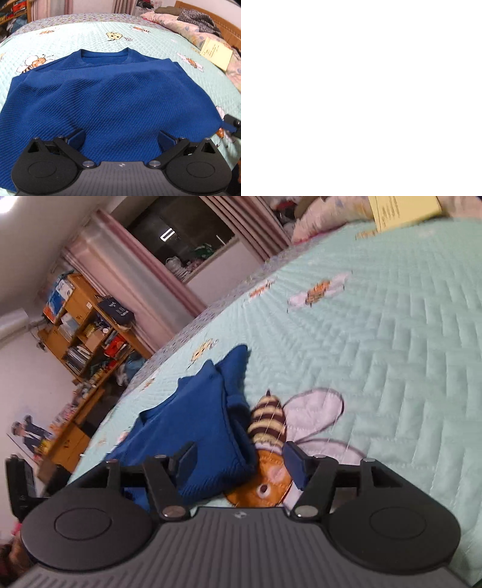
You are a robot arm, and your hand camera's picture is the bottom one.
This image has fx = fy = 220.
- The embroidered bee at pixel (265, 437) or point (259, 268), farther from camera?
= point (259, 268)
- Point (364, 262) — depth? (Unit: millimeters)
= 300
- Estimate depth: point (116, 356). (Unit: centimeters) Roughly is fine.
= 222
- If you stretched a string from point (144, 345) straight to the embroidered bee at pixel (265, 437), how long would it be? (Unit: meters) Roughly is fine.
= 2.55
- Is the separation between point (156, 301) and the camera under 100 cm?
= no
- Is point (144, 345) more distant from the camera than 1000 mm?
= yes
